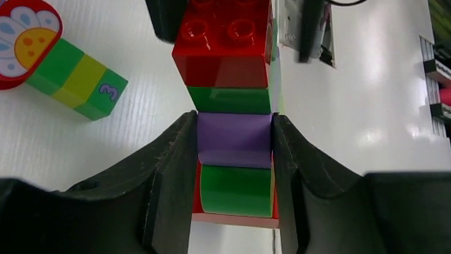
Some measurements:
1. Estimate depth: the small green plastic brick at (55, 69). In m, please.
Estimated at 0.232 metres.
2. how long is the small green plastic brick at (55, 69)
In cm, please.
Looks like 4.0 centimetres.
